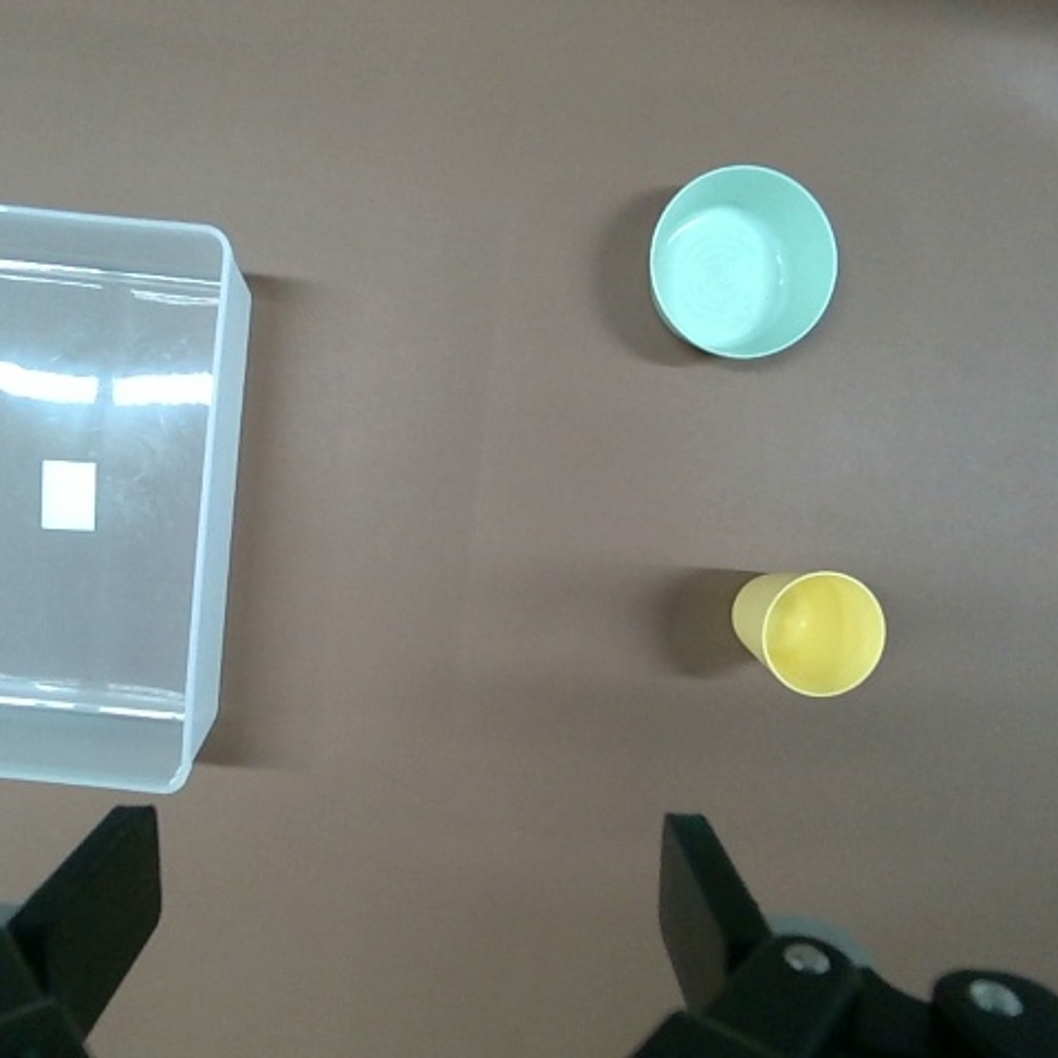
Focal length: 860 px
> For a 6.1 cm opening, is the green bowl narrow enough?
No.
> What is the distance between the camera and the green bowl?
About 58.0 cm.
